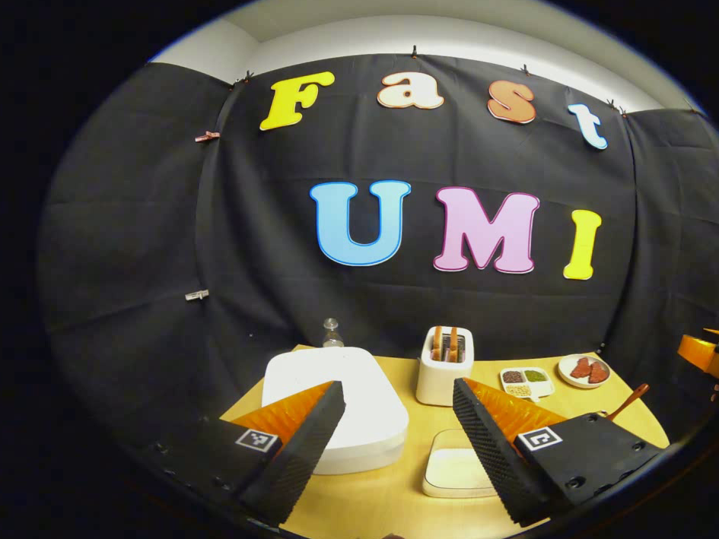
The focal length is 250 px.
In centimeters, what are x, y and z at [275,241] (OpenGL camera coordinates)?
(-29.8, 11.2, -82.0)

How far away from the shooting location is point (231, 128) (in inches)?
30.40

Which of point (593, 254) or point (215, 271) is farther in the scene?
point (215, 271)

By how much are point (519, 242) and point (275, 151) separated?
3.101ft

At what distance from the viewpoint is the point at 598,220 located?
544mm

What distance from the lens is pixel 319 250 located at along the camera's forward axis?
2.667 feet

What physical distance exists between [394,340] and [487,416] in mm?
746

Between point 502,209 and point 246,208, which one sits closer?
point 502,209

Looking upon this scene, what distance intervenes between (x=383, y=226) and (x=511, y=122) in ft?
2.141

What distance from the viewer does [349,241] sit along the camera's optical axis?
0.784 meters

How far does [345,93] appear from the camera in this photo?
70.1 cm

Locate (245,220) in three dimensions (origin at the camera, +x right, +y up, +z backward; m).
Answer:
(-0.430, 0.203, -0.821)

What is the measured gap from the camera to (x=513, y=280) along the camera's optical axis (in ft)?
2.210

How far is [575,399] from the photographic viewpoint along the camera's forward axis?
14.61 inches

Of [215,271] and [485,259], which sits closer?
[485,259]

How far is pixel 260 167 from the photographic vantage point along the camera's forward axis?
80.9cm

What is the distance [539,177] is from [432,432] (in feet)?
3.004

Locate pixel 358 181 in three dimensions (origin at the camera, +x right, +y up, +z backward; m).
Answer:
(-0.010, 0.329, -0.753)

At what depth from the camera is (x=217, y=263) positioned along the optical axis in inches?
33.96

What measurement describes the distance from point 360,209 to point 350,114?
41.6cm

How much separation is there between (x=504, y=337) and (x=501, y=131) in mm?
823
